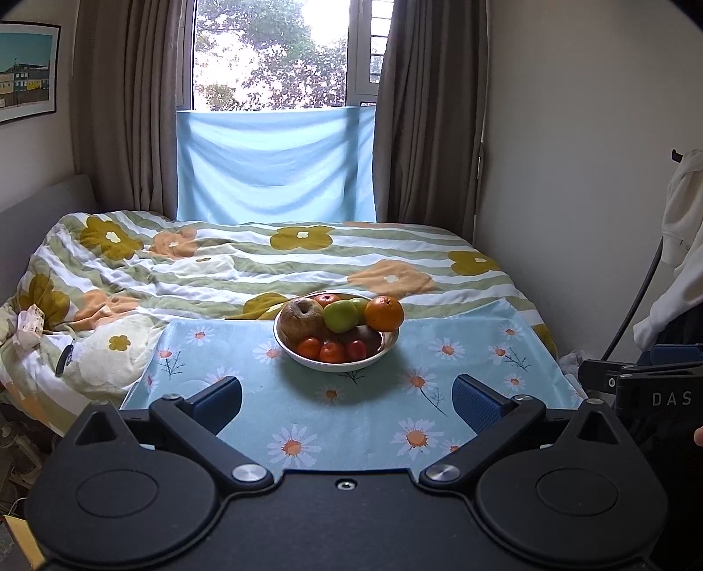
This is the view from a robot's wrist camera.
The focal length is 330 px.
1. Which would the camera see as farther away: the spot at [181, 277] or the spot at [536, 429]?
the spot at [181, 277]
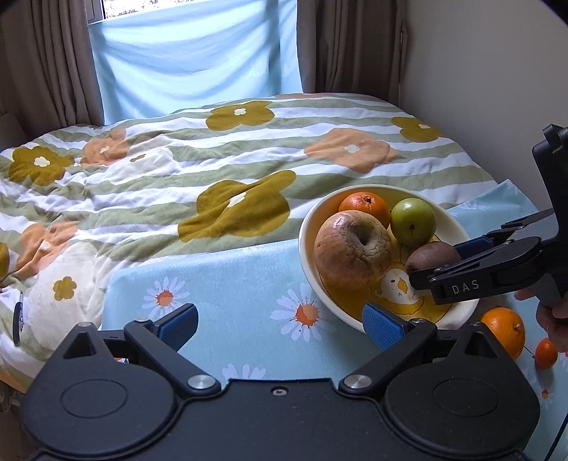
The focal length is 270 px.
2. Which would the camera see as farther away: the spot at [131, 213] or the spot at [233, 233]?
the spot at [131, 213]
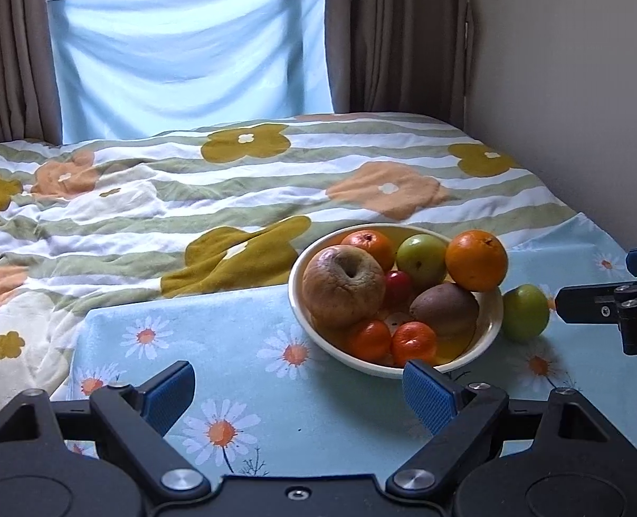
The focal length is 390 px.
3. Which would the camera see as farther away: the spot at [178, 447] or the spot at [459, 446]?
the spot at [178, 447]
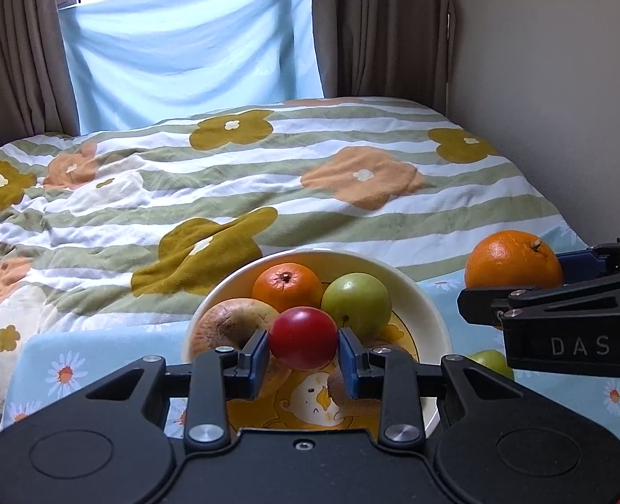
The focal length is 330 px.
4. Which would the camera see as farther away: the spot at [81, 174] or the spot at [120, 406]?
the spot at [81, 174]
